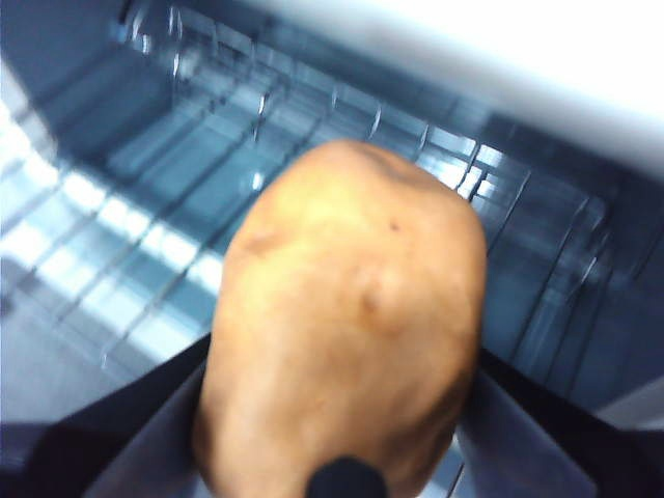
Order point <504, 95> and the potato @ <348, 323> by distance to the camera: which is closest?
The potato @ <348, 323>
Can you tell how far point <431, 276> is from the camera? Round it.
0.09 m
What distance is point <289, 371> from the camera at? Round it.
0.08 m
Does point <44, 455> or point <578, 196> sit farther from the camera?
Point <578, 196>
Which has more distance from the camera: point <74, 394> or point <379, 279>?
Point <74, 394>
